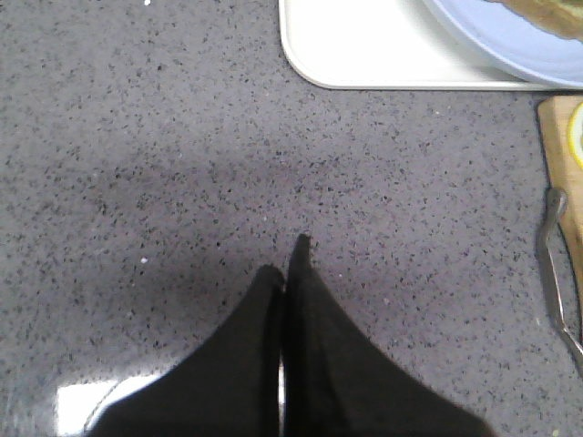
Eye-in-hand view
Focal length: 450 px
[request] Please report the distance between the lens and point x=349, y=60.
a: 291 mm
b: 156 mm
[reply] a
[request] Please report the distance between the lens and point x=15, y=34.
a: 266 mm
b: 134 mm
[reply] a
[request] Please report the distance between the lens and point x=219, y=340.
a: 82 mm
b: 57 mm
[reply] a
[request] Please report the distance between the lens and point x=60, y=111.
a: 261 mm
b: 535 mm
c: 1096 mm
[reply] a
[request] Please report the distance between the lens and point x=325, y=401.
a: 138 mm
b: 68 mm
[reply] b
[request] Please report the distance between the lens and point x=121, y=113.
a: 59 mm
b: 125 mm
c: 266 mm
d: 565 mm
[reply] c
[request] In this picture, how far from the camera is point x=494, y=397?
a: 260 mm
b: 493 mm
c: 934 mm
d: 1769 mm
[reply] a
